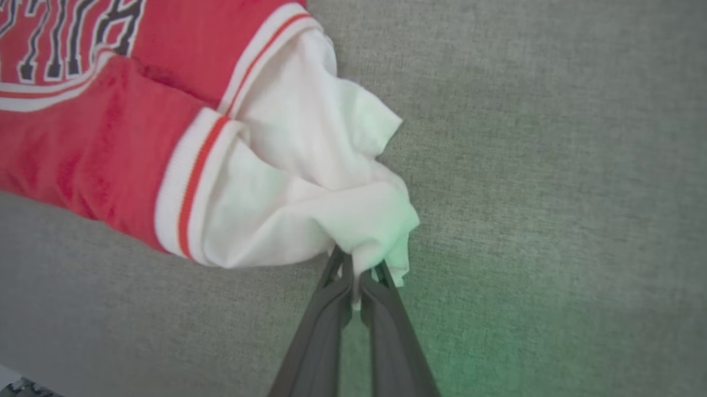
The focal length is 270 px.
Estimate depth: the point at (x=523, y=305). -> 9.4 centimeters.
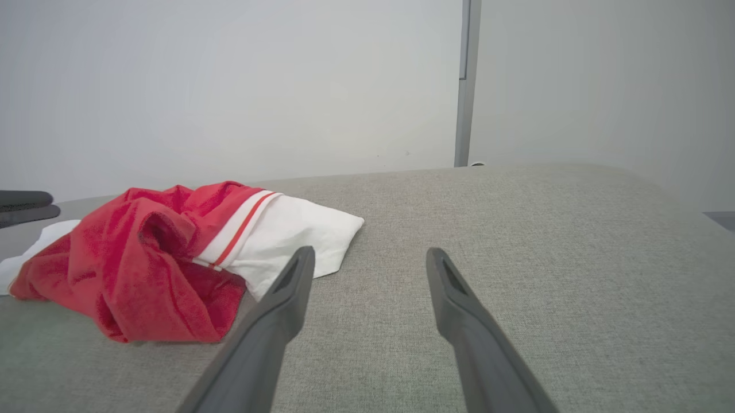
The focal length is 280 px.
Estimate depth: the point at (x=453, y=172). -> 39.2 centimeters.
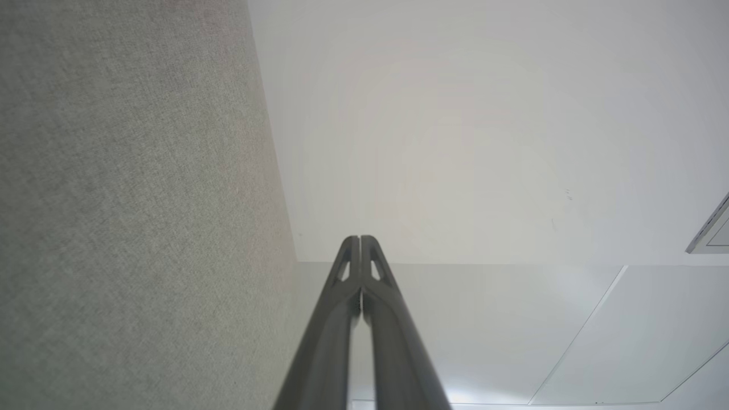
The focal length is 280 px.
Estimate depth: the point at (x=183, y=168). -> 18.4 centimeters.
